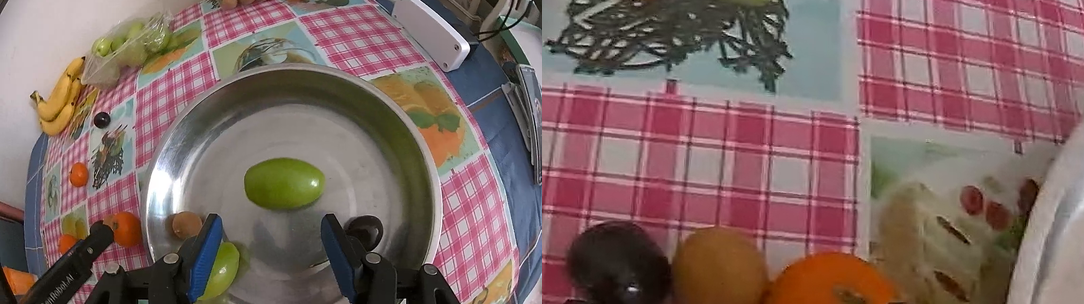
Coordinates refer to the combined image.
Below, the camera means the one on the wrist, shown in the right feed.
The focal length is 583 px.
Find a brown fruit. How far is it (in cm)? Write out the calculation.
Location: (720, 276)
Opposite edges: (672, 277), (769, 277)
Size in pixels = 769 - 672 = 97 px
Physical size ~ 2.5 cm
Distance from the camera = focal length * physical size / size in pixels = 583 * 2.5 / 97 = 15.0 cm
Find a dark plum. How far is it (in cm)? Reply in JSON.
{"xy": [618, 271], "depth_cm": 14.2}
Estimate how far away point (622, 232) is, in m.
0.15
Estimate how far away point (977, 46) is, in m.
0.21
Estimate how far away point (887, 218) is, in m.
0.18
